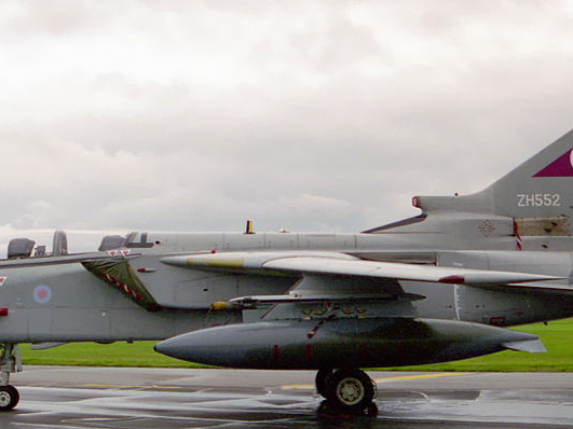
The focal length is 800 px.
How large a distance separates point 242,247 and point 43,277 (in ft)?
11.0

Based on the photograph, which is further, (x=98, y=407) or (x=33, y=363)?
(x=33, y=363)

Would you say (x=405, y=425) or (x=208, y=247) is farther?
(x=208, y=247)

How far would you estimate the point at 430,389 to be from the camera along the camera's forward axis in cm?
1687

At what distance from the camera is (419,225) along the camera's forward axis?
14.2m

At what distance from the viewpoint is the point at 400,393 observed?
52.4 ft

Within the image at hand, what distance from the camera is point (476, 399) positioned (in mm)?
14794

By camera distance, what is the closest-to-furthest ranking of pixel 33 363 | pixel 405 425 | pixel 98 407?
pixel 405 425
pixel 98 407
pixel 33 363

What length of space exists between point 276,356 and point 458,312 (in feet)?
10.8

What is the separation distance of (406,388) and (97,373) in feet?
29.9

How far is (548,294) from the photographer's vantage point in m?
13.3

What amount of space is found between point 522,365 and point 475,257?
34.8ft

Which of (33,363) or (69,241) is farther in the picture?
(33,363)

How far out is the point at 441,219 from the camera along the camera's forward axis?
1422cm

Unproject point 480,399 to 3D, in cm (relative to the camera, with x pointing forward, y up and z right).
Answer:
(1478, -338, 352)

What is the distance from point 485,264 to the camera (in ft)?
44.3

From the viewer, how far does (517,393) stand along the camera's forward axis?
51.2 ft

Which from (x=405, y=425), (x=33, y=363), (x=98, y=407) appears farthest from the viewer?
(x=33, y=363)

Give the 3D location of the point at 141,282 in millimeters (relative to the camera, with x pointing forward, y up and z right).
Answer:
(12856, -1111, -2342)

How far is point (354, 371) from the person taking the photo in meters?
12.9

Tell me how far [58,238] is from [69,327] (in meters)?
1.51

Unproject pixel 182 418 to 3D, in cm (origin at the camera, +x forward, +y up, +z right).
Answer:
(1199, -310, -157)

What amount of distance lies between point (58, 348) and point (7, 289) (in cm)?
2323
